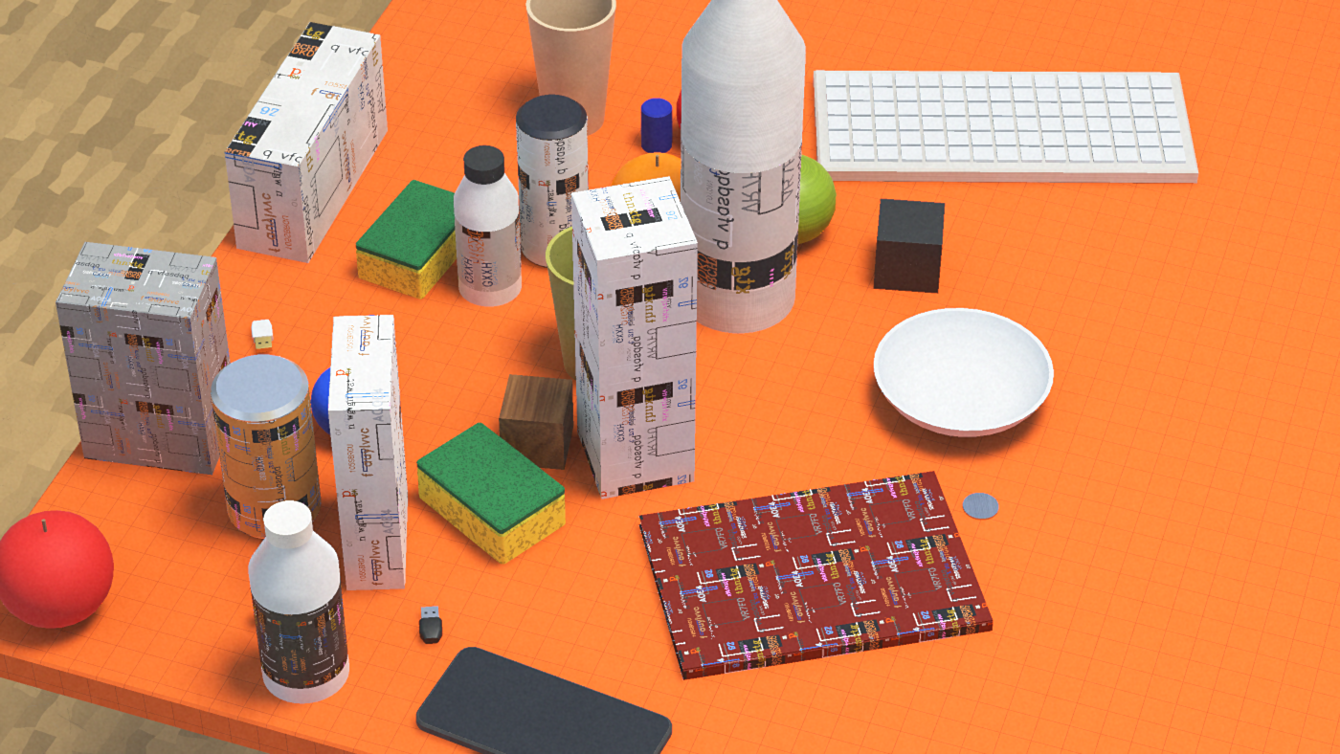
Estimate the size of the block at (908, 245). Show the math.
Real span ≈ 6.8 cm
Edge pixels: (906, 290), (912, 201)
Apparent span = √((912 - 906)² + (290 - 201)²) = 89 px
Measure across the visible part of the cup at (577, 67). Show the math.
Real span ≈ 5.8 cm
Edge pixels: (535, 67), (609, 67)
Apparent span = 609 - 535 = 74 px
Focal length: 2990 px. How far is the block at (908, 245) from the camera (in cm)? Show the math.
Depth = focal length × real span / apparent span = 2990 × 6.8 / 89 = 228.4 cm
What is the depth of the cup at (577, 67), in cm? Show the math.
Depth = focal length × real span / apparent span = 2990 × 5.8 / 74 = 234.4 cm
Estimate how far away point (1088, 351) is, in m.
2.234
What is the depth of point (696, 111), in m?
2.123
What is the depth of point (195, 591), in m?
2.054
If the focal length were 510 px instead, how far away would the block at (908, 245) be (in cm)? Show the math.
Depth = focal length × real span / apparent span = 510 × 6.8 / 89 = 39.0 cm
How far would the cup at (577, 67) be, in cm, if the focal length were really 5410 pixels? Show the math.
Depth = focal length × real span / apparent span = 5410 × 5.8 / 74 = 424.0 cm
